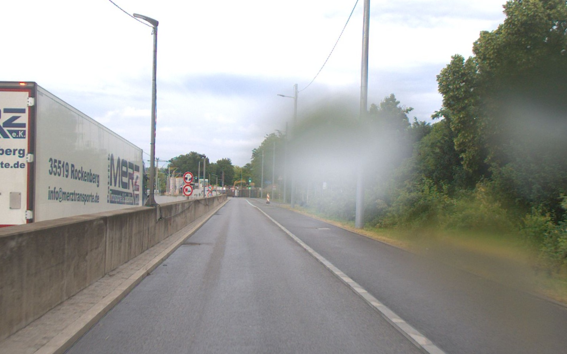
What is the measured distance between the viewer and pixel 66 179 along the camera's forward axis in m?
14.4

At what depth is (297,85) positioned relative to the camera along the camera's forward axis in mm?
59033

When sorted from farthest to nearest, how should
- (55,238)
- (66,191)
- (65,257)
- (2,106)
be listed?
1. (66,191)
2. (2,106)
3. (65,257)
4. (55,238)

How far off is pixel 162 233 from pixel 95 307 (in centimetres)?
1012

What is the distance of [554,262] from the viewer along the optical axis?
14.9m

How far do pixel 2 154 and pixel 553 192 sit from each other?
594 inches

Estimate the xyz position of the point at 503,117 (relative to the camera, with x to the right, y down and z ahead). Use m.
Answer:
(8.23, -2.13, 24.16)

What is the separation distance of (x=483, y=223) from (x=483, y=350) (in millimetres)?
10974

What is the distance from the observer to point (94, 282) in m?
9.12

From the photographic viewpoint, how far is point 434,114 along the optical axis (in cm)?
3583

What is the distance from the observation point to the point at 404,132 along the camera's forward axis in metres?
37.8

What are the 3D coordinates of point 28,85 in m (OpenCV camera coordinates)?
(-4.71, -1.61, 11.68)

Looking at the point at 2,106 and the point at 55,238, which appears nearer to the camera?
the point at 55,238

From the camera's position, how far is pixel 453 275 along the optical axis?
11.1 m

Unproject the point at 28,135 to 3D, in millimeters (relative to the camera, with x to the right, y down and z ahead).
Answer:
(-4772, -738, 11796)

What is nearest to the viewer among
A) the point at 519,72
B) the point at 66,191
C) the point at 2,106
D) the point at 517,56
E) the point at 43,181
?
the point at 2,106

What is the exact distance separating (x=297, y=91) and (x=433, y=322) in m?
52.7

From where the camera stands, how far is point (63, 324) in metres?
6.51

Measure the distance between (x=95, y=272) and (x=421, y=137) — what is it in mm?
30590

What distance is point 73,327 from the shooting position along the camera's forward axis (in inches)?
252

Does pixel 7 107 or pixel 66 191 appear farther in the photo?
pixel 66 191

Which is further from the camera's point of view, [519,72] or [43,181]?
[519,72]

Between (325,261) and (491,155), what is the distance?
44.2ft
